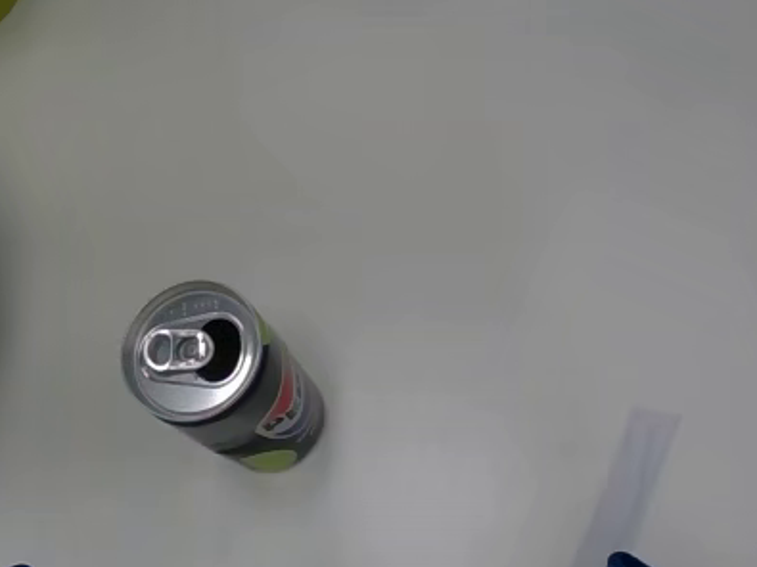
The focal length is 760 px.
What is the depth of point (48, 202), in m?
0.43
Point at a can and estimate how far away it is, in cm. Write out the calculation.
Pixel: (211, 362)
Edge pixels: (179, 426), (273, 333)
Span in pixels = sqrt((273 - 179)**2 + (426 - 333)**2) = 132 px
Actual span ~ 4.7 cm
Distance = focal length * actual span / span in pixels = 760 * 4.7 / 132 = 27.1 cm
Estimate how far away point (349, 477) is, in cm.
34.2
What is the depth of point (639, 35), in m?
0.38
